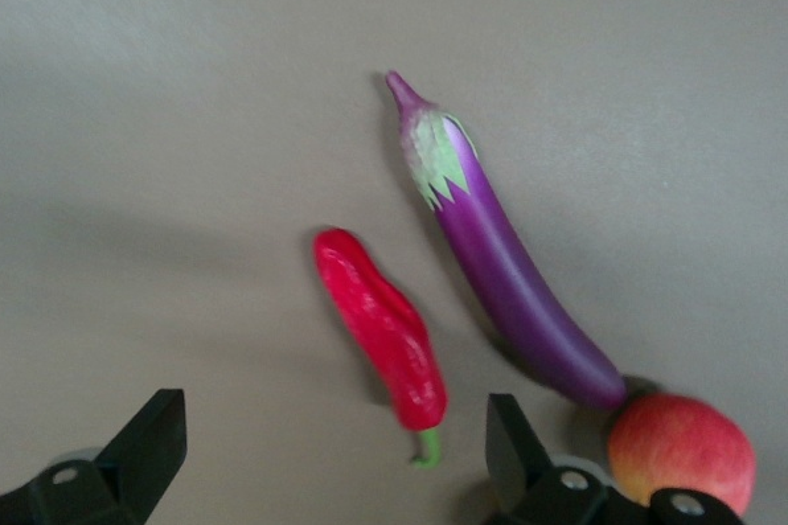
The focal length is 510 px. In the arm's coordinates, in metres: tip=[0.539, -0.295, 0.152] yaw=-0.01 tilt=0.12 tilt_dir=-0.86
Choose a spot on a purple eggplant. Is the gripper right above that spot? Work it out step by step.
Purple eggplant: pixel (504, 277)
Where the gripper would land: (333, 298)
Error right in the image ≈ 0.097 m
Error up in the image ≈ 0.012 m
Image right, in the arm's axes = (cos(yaw), sin(yaw)) = (cos(-0.01), sin(-0.01)) = (1.000, -0.010)
Image up, in the arm's axes = (-sin(yaw), cos(yaw)) = (0.010, 1.000)
Move = error right × image right + error up × image up = 0.097 × (1.000, -0.010) + 0.012 × (0.010, 1.000) = (0.097, 0.011) m
Target = tip + move = (0.539, -0.295) + (0.097, 0.011) = (0.636, -0.284) m
Distance to move = √(0.097² + 0.011²) = 0.098 m
Lined up (within 0.02 m)? 0.098 ≥ 0.02, so no
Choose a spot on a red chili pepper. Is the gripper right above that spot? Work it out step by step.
Red chili pepper: pixel (381, 319)
Where the gripper would land: (333, 298)
Error right in the image ≈ 0.027 m
Error up in the image ≈ -0.011 m
Image right, in the arm's axes = (cos(yaw), sin(yaw)) = (cos(-0.01), sin(-0.01)) = (1.000, -0.010)
Image up, in the arm's axes = (-sin(yaw), cos(yaw)) = (0.010, 1.000)
Move = error right × image right + error up × image up = 0.027 × (1.000, -0.010) + (-0.011) × (0.010, 1.000) = (0.027, -0.011) m
Target = tip + move = (0.539, -0.295) + (0.027, -0.011) = (0.566, -0.306) m
Distance to move = √(0.027² + (-0.011)²) = 0.029 m
Lined up (within 0.02 m)? 0.029 ≥ 0.02, so no
